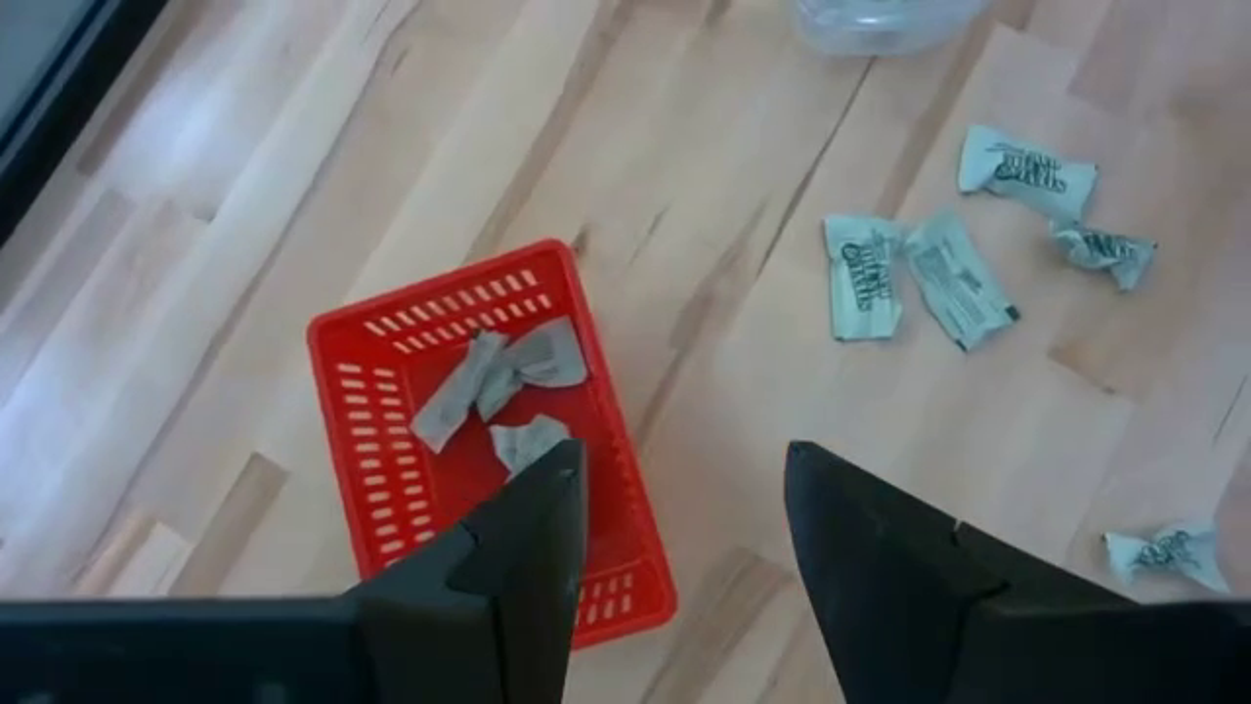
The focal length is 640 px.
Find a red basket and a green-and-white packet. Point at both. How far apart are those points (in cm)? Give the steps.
Red basket: pixel (388, 343), depth ~ 28.6 cm
Green-and-white packet: pixel (974, 311), depth ~ 28.6 cm
Gap in the image plane ~ 26.6 cm
Depth gap = 28.6 - 28.6 = 0.0 cm
Total distance = sqrt(gap in the image plane**2 + depth gap**2) = sqrt(26.6**2 + 0.0**2) = 26.6 cm
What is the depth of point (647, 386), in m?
0.298
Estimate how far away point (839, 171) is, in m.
0.305
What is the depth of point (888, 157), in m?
0.304
